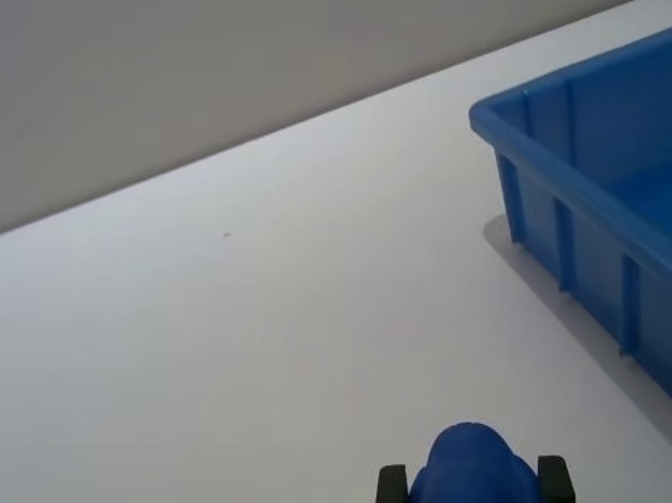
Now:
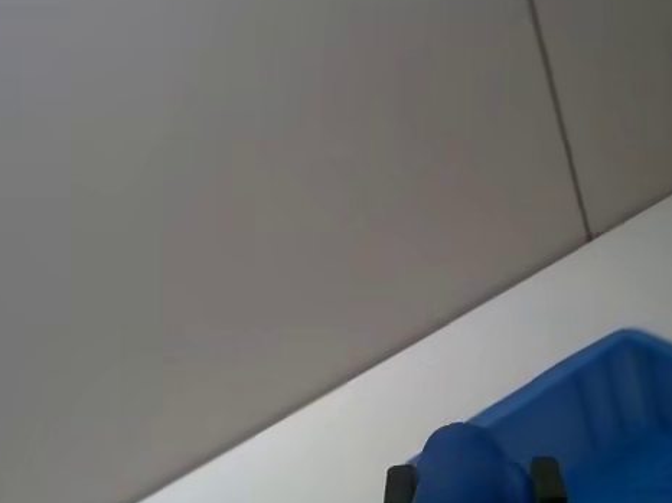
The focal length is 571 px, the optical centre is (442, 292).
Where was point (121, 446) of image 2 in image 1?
[151, 98]
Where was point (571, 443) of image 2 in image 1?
[666, 126]
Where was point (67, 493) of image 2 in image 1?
[93, 138]
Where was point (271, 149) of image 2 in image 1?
out of view
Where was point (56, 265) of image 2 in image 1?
out of view
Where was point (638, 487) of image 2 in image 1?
out of view
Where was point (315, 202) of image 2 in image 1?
out of view
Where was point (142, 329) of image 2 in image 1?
out of view
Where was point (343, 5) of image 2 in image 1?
out of view
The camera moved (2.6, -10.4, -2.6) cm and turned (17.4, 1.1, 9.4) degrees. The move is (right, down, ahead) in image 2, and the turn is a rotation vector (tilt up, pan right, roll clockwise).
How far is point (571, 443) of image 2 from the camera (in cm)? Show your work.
Same point in image 1: (666, 126)
Lens distortion: small
With the camera's turn undone = (666, 126) rotated by (-17.4, -1.1, -9.4) degrees = (628, 272)
Disparity in y = 272 - 443 = -171 px
Pixels from centre = 272 - 292 = -20 px
Depth = (focal length * move down - pixels from centre * move ahead) / disparity = (571 * (-10.4) - (-20) * (-2.6)) / (-171) = (-5938.4 - 52) / (-171) = -5990.4 / (-171) = 35.0 cm
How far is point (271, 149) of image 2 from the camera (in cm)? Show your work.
Same point in image 1: out of view, so can't triangulate
Estimated depth ≈ 48.0 cm
